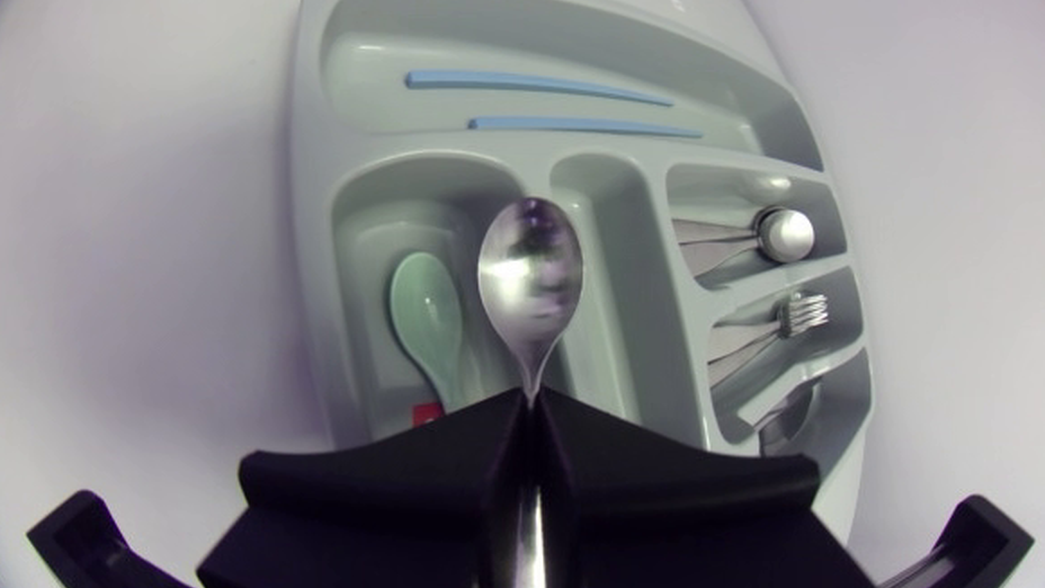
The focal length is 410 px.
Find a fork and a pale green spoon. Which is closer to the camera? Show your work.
Fork: at (803, 313), depth ≈ 26.3 cm
Pale green spoon: at (428, 319), depth ≈ 13.4 cm
Compare the depths: 13.4 < 26.3
Closer to the camera: pale green spoon
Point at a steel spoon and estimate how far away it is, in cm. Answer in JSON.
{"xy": [531, 276], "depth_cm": 10.2}
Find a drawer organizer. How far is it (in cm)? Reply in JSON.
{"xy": [321, 166], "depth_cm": 9.6}
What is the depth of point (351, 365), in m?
0.09
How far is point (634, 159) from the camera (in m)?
0.14
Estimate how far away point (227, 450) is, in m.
0.09
